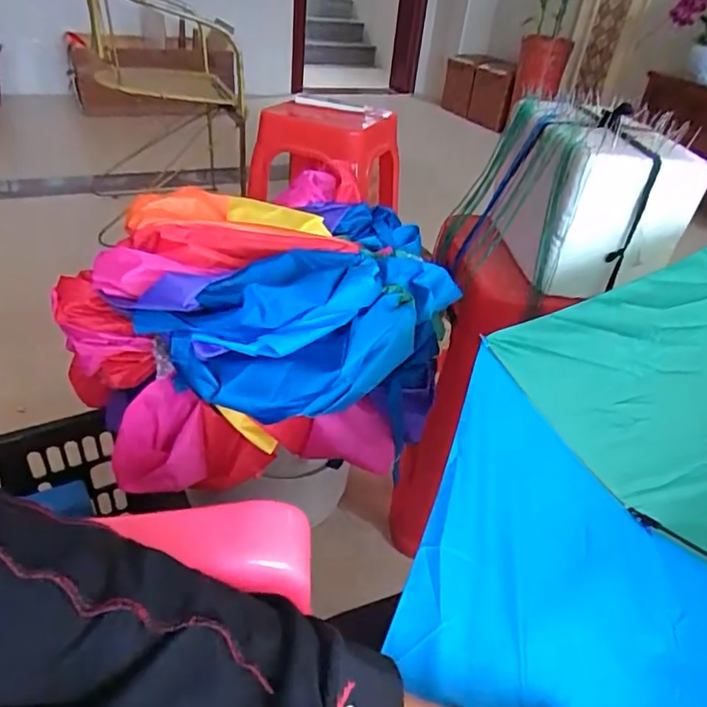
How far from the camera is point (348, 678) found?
0.973 feet

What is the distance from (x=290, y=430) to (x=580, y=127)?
49.6 centimetres

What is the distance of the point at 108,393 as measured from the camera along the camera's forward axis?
73.9cm

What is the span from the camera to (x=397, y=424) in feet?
2.335

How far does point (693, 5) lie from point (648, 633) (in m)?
2.276

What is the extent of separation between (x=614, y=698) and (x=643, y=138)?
0.576 m

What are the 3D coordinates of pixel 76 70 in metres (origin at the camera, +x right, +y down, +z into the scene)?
(-1.181, -1.209, 2.346)

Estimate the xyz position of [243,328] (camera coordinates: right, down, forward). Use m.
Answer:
(-0.113, -0.026, 0.564)

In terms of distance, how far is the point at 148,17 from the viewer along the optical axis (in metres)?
2.435

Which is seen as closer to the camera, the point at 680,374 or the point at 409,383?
the point at 680,374

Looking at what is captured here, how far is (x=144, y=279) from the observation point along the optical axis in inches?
24.36

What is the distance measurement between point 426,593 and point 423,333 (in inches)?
13.98

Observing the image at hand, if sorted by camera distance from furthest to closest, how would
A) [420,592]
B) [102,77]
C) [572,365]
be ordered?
1. [102,77]
2. [572,365]
3. [420,592]

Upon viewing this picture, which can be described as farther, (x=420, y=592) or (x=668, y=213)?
(x=668, y=213)

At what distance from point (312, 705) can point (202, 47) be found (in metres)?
2.752

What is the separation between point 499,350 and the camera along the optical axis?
48.8 centimetres

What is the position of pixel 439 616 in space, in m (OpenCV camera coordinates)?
(0.058, 0.176, 0.369)

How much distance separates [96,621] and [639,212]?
0.665m

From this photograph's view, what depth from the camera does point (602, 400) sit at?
512 mm

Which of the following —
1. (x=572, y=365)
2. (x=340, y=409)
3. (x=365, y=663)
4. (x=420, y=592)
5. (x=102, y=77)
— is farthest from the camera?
(x=102, y=77)

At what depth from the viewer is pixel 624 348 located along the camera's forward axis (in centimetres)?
51.7

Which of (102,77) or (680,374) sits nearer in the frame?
(680,374)

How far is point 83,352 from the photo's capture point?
0.640m
